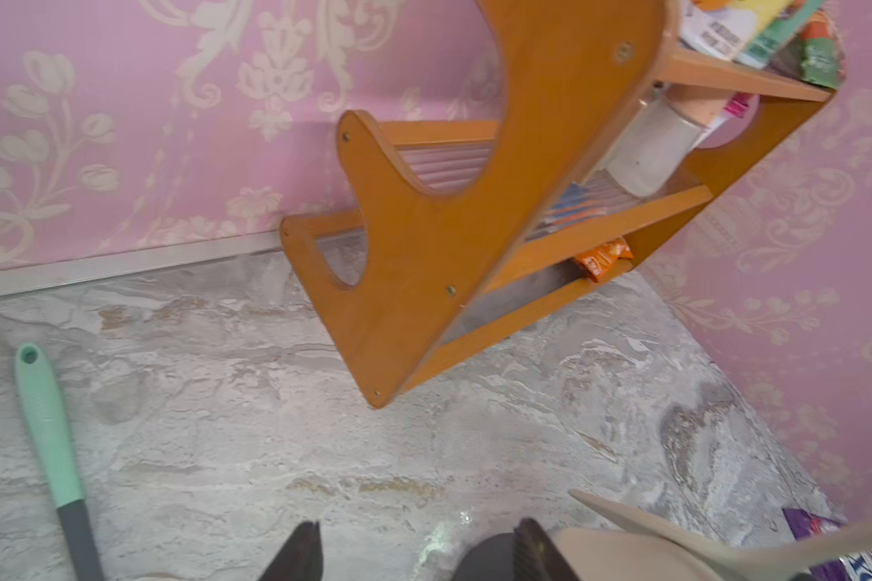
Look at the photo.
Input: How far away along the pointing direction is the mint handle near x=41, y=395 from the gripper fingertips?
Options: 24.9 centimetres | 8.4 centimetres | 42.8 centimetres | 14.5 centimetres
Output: 14.5 centimetres
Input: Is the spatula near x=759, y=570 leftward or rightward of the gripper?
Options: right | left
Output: right
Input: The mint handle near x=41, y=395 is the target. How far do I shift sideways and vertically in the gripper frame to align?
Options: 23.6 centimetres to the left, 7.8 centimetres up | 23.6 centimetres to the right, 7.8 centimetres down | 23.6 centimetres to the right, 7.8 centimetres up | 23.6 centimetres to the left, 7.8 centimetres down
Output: 23.6 centimetres to the left, 7.8 centimetres down
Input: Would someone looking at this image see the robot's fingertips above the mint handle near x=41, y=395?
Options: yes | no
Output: no
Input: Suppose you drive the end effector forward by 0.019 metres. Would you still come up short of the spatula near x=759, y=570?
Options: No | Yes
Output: Yes
